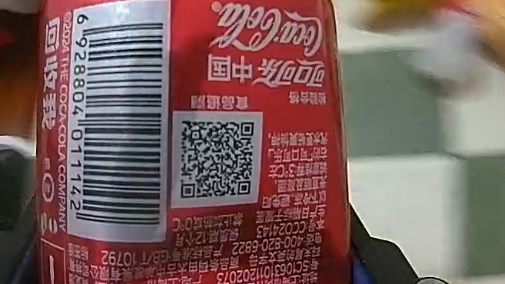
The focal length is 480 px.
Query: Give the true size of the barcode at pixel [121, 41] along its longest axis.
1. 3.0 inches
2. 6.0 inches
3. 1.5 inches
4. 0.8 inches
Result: 3
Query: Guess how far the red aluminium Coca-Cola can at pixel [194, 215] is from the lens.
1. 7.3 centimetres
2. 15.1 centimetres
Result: 1
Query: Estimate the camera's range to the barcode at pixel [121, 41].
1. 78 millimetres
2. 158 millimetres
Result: 1
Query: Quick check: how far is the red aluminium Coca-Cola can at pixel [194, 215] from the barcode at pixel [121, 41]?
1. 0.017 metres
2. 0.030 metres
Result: 2
